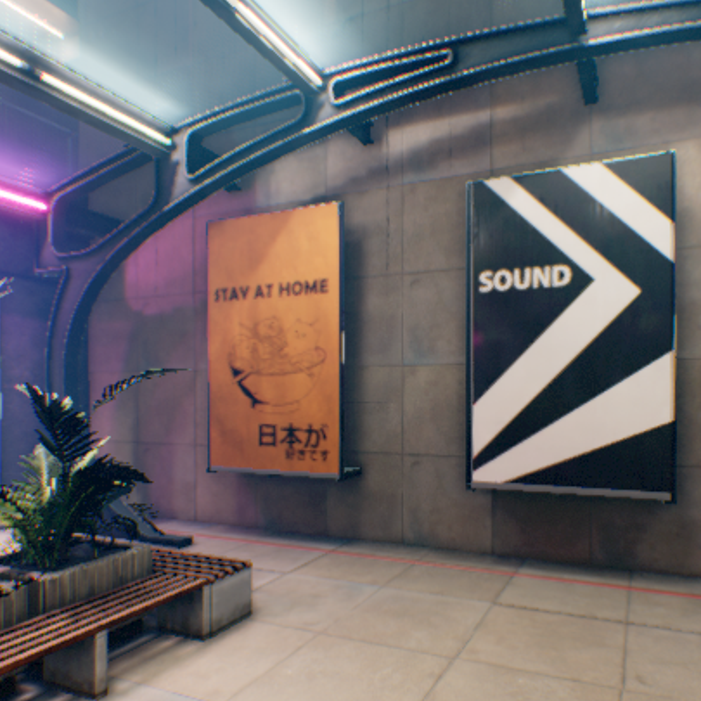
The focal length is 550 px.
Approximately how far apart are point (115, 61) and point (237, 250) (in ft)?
20.1

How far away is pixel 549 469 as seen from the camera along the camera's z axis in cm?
713

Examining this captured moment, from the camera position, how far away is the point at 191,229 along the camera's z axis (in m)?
11.7

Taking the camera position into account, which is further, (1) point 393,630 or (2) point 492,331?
(2) point 492,331

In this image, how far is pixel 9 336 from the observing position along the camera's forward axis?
37.7 feet

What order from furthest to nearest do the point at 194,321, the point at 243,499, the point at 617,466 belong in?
the point at 194,321, the point at 243,499, the point at 617,466

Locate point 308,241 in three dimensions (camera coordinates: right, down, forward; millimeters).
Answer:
(-610, -1714, 9280)

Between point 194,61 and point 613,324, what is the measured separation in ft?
31.9

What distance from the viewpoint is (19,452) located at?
37.5 feet

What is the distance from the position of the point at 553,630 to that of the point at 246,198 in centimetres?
905

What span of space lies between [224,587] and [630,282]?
19.9 feet

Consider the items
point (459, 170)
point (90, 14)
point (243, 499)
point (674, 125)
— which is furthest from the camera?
point (90, 14)

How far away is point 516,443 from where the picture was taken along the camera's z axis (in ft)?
24.2

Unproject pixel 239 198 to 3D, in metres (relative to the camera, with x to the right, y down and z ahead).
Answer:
(-2.02, -2.83, 11.16)

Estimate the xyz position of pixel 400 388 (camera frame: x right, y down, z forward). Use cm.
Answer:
(88, 67, 923)

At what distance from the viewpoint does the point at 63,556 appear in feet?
18.8

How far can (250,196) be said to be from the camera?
36.2 feet

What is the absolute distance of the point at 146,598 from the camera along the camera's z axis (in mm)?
5255

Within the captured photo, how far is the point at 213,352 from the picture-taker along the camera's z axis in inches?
398

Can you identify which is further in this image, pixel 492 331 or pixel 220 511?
pixel 220 511

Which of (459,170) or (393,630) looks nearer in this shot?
(393,630)

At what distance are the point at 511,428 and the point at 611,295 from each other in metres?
2.20

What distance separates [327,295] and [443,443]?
9.94 feet
